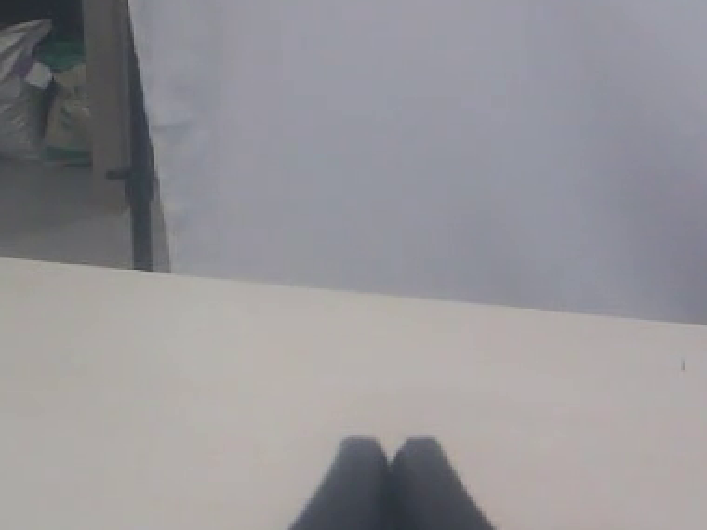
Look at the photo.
What's the camera depth reading for pixel (58, 229)?
Options: 51.5 inches | 91.0 inches | 16.5 inches | 29.1 inches
91.0 inches
Is pixel (445, 218) nearer the camera than pixel (659, 445) is?
Options: No | Yes
No
Pixel (659, 445) to pixel (531, 428), how far?
Options: 8.0 inches | 2.8 inches | 4.0 inches | 5.7 inches
2.8 inches
Tell me how far into the scene pixel (531, 428) sits, measured from the camera.
Options: 20.4 inches | 28.6 inches | 14.6 inches | 10.4 inches
20.4 inches
distance camera pixel (227, 333)
Options: 52.5 inches | 23.9 inches | 5.0 inches | 10.9 inches
23.9 inches
Need the closer of pixel (246, 328) and pixel (387, 84) to the camera.
Options: pixel (387, 84) | pixel (246, 328)
pixel (246, 328)
Distance, pixel (227, 333) to pixel (445, 218)?
Options: 3.6 inches | 10.3 inches | 6.1 inches
10.3 inches
Could you work out the distance between pixel (387, 84) and pixel (246, 328)?
Options: 10.1 inches | 5.3 inches
10.1 inches
